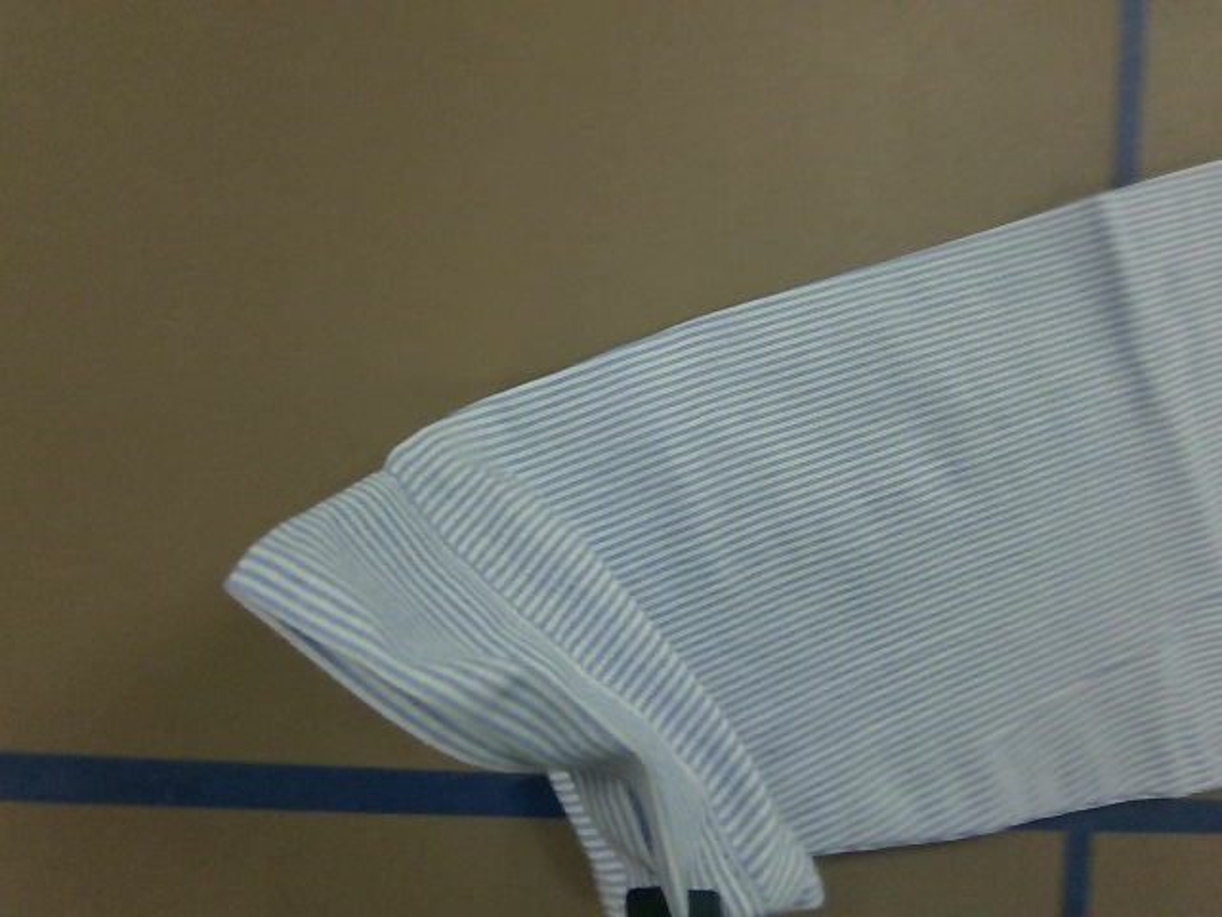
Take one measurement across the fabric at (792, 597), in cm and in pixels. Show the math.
Actual size ≈ 14.2 cm
Edge pixels: (706, 318), (869, 847)
Size in the image = √((869 - 706)² + (847 - 318)²) = 554 px
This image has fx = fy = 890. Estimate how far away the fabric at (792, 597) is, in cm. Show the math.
Depth = focal length × actual size / size in the image = 890 × 14.2 / 554 = 22.8 cm
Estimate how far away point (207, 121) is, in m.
0.205
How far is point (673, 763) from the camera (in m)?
0.190
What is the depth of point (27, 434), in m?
0.190
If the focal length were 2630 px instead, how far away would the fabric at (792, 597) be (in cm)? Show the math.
Depth = focal length × actual size / size in the image = 2630 × 14.2 / 554 = 67.4 cm
